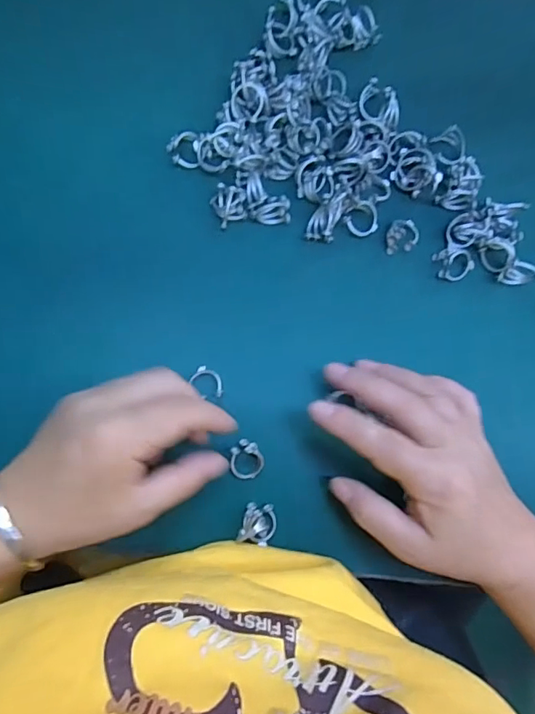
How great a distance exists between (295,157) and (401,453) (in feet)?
0.664

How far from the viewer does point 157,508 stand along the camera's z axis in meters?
0.247

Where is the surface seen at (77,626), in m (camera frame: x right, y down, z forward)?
(-0.066, 0.093, 0.159)

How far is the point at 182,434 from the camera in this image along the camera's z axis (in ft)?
0.800

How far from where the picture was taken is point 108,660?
15.1cm

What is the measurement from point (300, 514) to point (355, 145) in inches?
9.54

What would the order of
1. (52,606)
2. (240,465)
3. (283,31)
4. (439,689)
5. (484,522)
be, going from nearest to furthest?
(52,606), (439,689), (484,522), (240,465), (283,31)

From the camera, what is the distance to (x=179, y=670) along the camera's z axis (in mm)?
159

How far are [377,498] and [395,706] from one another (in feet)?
0.377

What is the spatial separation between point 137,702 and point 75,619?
0.036 meters

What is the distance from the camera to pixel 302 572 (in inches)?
10.10

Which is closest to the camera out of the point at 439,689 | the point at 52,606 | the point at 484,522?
the point at 52,606

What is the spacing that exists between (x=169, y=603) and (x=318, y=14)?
14.40 inches

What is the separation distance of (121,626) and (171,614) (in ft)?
0.067

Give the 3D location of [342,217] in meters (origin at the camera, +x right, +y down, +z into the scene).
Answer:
(0.048, -0.091, 0.328)

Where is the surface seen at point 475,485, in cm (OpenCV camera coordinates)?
(11.3, 7.0, 26.7)

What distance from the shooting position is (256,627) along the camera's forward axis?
193 millimetres

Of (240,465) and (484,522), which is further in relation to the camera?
(240,465)

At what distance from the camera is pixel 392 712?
0.177 metres

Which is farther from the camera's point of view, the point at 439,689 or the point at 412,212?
the point at 412,212

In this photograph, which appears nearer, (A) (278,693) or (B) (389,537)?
(A) (278,693)

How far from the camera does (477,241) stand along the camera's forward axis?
0.342 m

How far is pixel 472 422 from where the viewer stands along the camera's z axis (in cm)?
29.8
